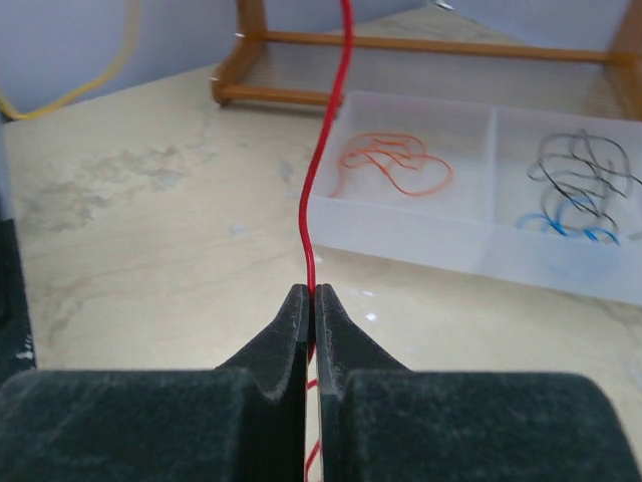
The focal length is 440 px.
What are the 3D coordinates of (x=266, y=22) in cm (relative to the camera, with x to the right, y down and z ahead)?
(-8.0, -31.9, 63.8)

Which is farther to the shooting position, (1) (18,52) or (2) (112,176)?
(1) (18,52)

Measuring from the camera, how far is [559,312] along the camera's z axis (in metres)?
0.33

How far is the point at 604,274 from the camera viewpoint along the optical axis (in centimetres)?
31.6

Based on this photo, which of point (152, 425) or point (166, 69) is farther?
point (166, 69)

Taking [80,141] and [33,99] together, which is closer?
[80,141]

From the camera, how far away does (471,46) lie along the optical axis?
0.60 m

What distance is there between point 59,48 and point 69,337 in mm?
442

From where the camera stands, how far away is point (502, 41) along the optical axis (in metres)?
0.67

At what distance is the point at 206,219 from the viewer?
412mm

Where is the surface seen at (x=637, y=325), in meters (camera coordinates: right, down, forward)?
(0.232, 0.062, 0.318)

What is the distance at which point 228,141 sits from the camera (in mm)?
500

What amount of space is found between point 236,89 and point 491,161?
0.31 meters

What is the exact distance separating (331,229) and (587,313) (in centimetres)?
20.6

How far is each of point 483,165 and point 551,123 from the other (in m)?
0.07

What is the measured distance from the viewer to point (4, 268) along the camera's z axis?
368 millimetres

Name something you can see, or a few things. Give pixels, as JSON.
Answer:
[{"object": "clear tray", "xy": [485, 252]}, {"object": "red cable", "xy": [318, 151]}]

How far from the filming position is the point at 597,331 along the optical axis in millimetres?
316
